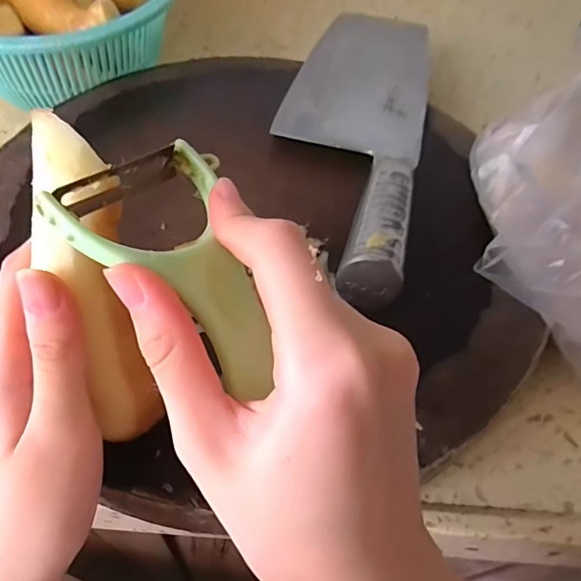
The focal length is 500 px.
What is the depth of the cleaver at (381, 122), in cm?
32.9
